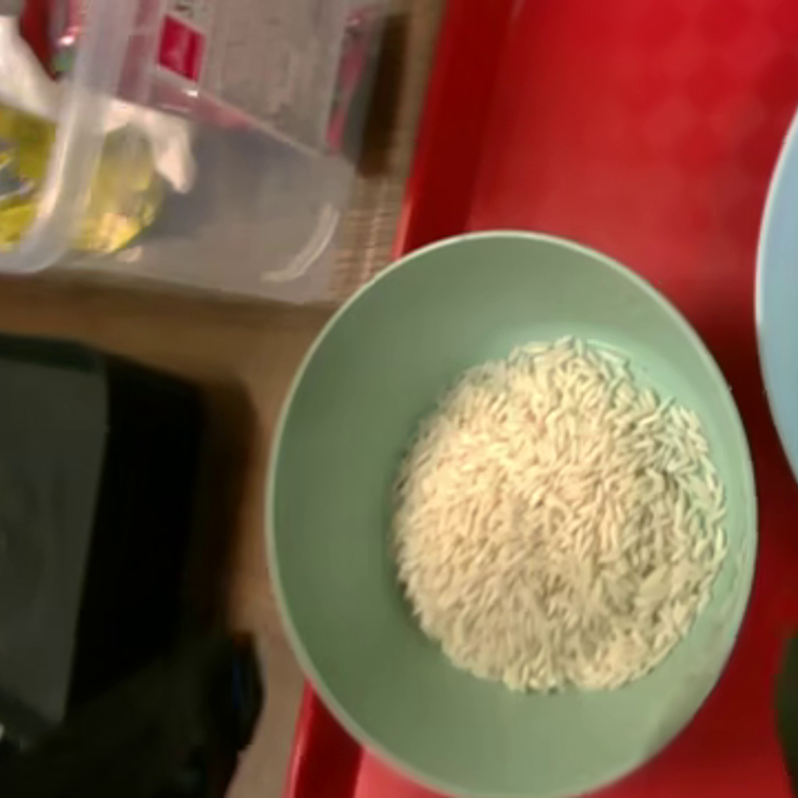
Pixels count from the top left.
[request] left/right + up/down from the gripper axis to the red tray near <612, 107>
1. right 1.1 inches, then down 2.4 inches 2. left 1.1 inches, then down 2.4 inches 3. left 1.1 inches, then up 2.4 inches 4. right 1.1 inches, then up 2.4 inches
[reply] 4.
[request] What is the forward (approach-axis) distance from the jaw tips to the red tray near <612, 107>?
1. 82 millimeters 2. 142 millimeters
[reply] 2.
